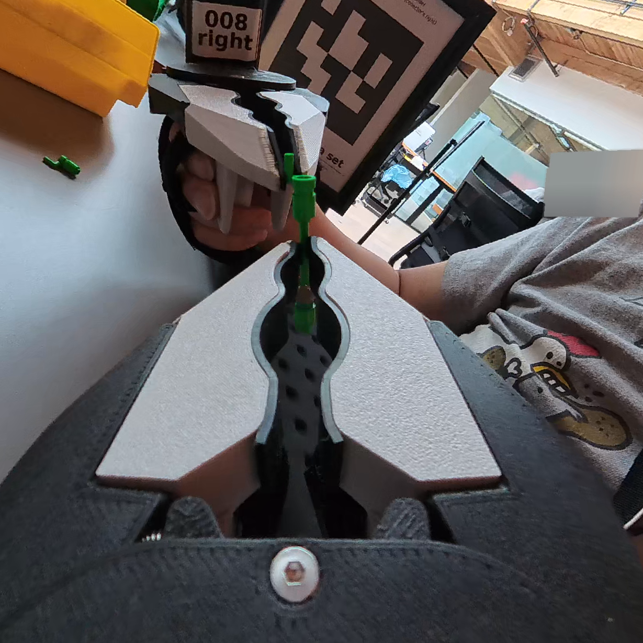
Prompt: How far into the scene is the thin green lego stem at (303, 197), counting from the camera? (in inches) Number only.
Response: 5.2

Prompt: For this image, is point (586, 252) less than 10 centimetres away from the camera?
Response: no

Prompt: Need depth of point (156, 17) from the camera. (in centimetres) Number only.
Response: 60.7

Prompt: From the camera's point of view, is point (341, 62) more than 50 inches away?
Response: no

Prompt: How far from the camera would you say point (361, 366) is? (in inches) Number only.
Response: 3.4

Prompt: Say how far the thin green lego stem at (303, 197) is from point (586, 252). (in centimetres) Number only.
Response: 29.5

